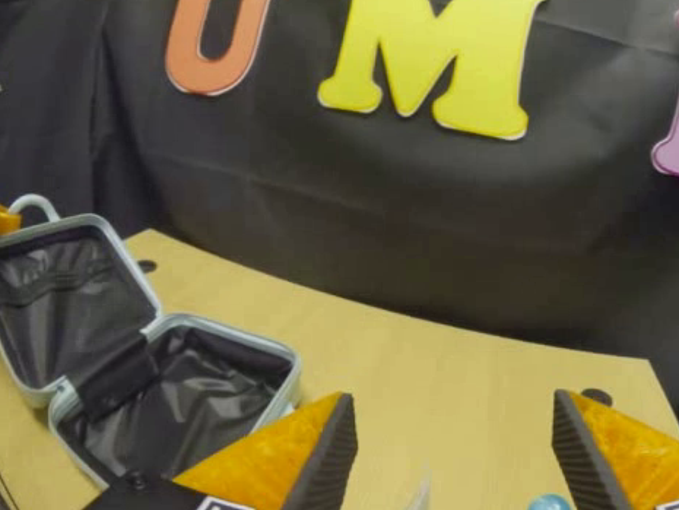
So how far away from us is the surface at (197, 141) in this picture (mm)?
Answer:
Roughly 917 mm.
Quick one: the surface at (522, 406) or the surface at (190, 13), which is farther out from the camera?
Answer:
The surface at (190, 13).
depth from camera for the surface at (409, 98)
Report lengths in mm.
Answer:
Roughly 690 mm.
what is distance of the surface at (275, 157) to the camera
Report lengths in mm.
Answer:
Roughly 840 mm.
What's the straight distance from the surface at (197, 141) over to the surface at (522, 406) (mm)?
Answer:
Roughly 819 mm.
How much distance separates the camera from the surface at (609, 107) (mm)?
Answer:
Roughly 563 mm.
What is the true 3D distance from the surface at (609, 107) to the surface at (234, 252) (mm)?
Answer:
Roughly 773 mm.
